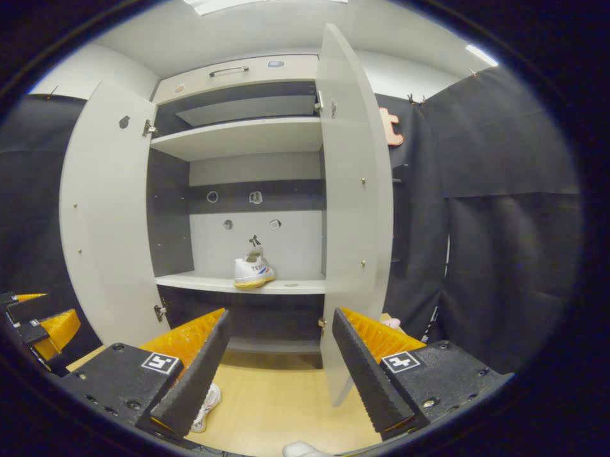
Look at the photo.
What is the distance between the camera and the spot at (218, 86)? A rough figure will do. Answer in a sentence.
Its depth is about 382 millimeters.

What is the distance between the camera and the spot at (358, 193)? A rough figure will do. Answer in a sentence.
Its depth is about 235 millimeters.

What is the distance between the camera and the spot at (240, 98)? A rough figure will do. Answer in a sentence.
Its depth is about 475 millimeters.

What is the distance between the camera and the spot at (214, 344)? A rough figure will do. Answer in a sentence.
Its depth is about 93 millimeters.

What is the distance between the camera and the spot at (143, 120)? A rough figure will do. Answer in a sentence.
Its depth is about 343 millimeters.

What is the distance between the camera and the spot at (373, 172)? A rough figure will do. Answer in a sentence.
Its depth is about 184 millimeters.

Please report the distance between the lens and the spot at (344, 128). A rough figure will do. Tell me briefly.
Approximately 256 millimeters.

